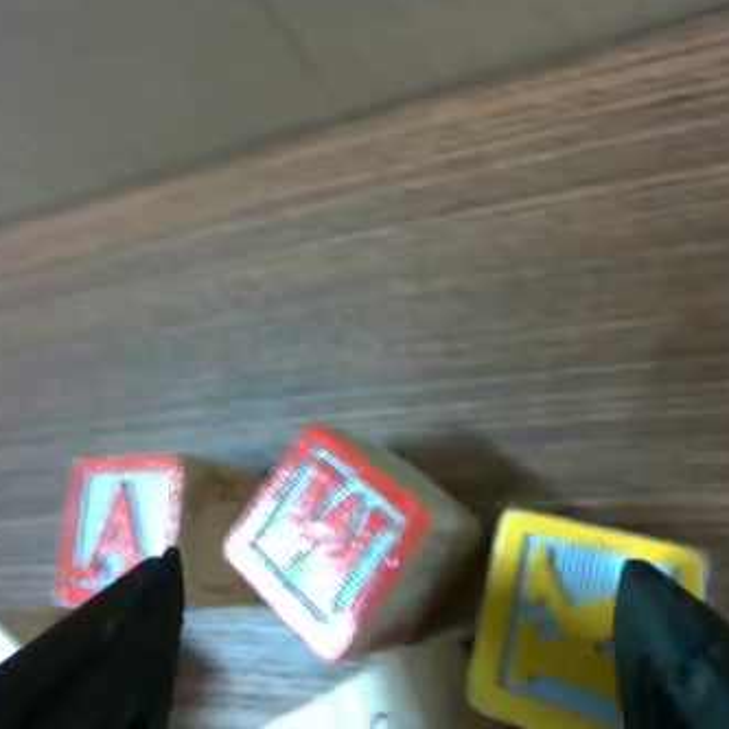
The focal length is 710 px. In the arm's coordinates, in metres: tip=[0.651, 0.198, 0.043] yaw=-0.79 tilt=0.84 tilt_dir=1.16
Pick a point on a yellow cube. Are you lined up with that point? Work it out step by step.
Yellow cube: pixel (570, 611)
Where the gripper would land, going straight down: (499, 588)
Error right in the image: about 0.018 m
Error up in the image: about -0.003 m
Image right, in the arm's axes = (cos(yaw), sin(yaw)) = (cos(-0.79), sin(-0.79)) = (0.704, -0.710)
Image up, in the arm's axes = (-sin(yaw), cos(yaw)) = (0.710, 0.704)
Move = error right * image right + error up * image up = 0.018 * (0.704, -0.710) + (-0.003) * (0.710, 0.704) = (0.011, -0.015) m
New position = tip + move = (0.651, 0.198) + (0.011, -0.015) = (0.662, 0.183) m
Distance to move = sqrt(0.011^2 + (-0.015)^2) = 0.019 m
Lined up (within 0.02 m)? 0.019 < 0.02, so yes
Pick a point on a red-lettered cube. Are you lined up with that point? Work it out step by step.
Red-lettered cube: pixel (329, 537)
Where the gripper would land, going straight down: (499, 588)
Error right in the image: about -0.023 m
Error up in the image: about 0.009 m
Image right, in the arm's axes = (cos(yaw), sin(yaw)) = (cos(-0.79), sin(-0.79)) = (0.704, -0.710)
Image up, in the arm's axes = (-sin(yaw), cos(yaw)) = (0.710, 0.704)
Move = error right * image right + error up * image up = -0.023 * (0.704, -0.710) + 0.009 * (0.710, 0.704) = (-0.010, 0.023) m
New position = tip + move = (0.651, 0.198) + (-0.010, 0.023) = (0.641, 0.221) m
Distance to move = sqrt((-0.010)^2 + 0.023^2) = 0.025 m
Lined up (within 0.02 m)? 0.025 >= 0.02, so no
